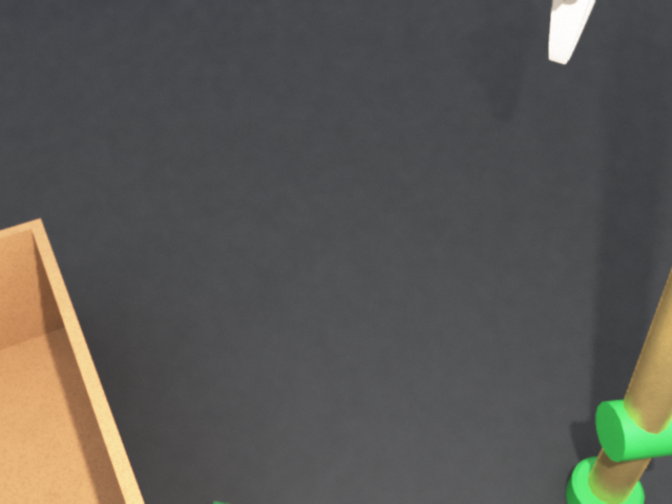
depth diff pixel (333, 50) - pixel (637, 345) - 53.7 centimetres
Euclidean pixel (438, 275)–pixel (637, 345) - 26.3 centimetres
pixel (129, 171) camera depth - 115.0 centimetres
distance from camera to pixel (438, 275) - 98.8 centimetres
